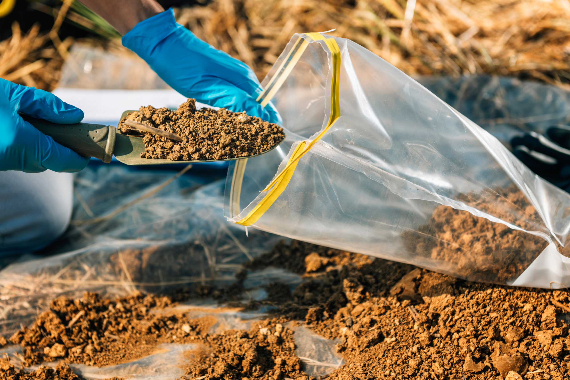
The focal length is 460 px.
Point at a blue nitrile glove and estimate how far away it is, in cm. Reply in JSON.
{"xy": [197, 66], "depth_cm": 51.8}
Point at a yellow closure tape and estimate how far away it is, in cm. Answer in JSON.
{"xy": [303, 145], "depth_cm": 40.6}
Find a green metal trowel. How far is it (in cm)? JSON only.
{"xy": [102, 142], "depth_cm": 43.1}
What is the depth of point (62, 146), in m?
0.43
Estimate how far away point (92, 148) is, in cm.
43.4
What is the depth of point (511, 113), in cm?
69.0
